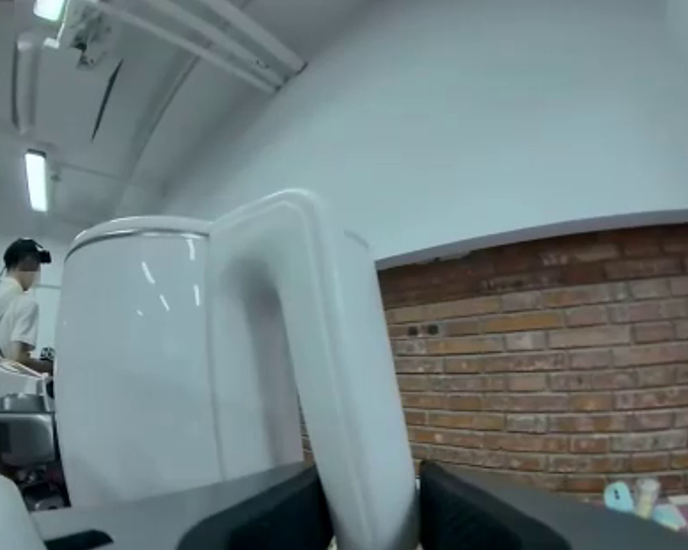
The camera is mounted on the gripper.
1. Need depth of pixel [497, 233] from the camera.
The camera is separated from pixel [497, 233] by 63.2 centimetres.
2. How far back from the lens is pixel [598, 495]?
In this image, the depth of pixel [598, 495] is roughly 36.1 centimetres.
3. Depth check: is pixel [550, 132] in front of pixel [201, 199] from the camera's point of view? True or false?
true
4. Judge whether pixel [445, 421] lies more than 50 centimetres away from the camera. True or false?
true
